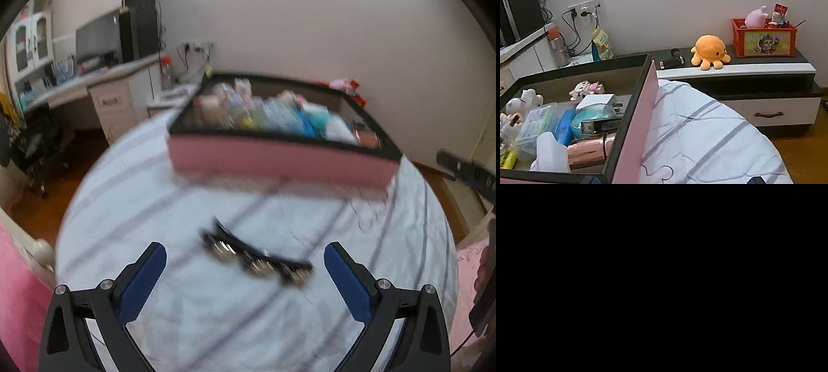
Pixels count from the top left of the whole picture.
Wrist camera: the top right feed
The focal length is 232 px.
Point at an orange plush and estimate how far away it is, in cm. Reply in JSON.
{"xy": [710, 51], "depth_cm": 103.8}
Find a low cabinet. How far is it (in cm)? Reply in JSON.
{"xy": [751, 89], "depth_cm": 106.8}
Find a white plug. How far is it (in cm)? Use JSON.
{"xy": [551, 152], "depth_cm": 20.1}
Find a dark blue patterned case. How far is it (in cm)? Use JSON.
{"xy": [602, 126], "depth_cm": 26.9}
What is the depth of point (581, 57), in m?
1.339
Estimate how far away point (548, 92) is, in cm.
38.5
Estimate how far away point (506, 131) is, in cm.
25.4
